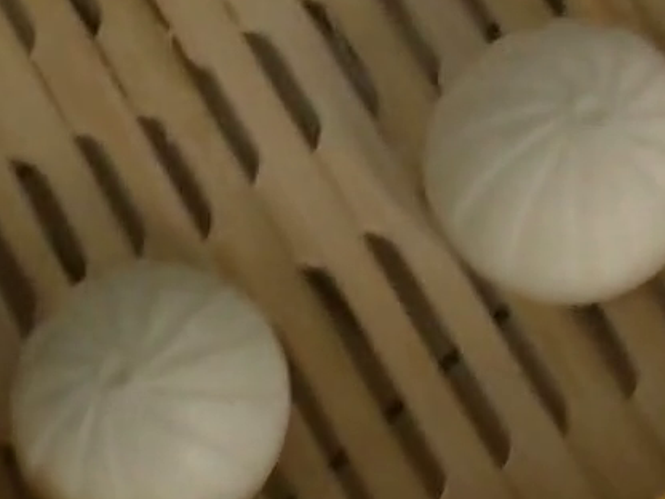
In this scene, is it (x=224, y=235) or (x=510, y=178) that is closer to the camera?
(x=510, y=178)

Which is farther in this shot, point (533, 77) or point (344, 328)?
point (344, 328)

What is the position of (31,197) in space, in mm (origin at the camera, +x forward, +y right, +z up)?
(302, -64, 11)

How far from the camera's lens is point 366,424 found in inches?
11.22

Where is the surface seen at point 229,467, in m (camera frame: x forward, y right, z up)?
(0.256, -0.018, -0.039)

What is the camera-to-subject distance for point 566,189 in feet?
0.86

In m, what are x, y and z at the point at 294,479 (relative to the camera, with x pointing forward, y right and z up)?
(0.283, -0.007, -0.045)

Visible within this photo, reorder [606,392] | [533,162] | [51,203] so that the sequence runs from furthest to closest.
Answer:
[51,203], [606,392], [533,162]

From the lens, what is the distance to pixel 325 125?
302mm

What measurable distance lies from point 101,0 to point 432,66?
72 millimetres

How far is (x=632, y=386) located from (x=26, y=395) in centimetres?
11.6

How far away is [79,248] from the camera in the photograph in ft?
0.99

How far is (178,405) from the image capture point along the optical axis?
0.832 ft

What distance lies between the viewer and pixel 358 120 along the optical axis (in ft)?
0.99

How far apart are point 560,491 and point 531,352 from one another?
0.03m

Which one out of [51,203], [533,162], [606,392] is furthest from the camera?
[51,203]

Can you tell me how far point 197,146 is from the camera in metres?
0.30

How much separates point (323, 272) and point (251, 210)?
2.0 cm

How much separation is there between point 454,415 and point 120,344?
6.9cm

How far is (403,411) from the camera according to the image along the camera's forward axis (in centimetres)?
29.2

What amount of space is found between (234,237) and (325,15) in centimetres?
5.2

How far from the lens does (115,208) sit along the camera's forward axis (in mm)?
303

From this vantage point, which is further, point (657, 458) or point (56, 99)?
point (56, 99)
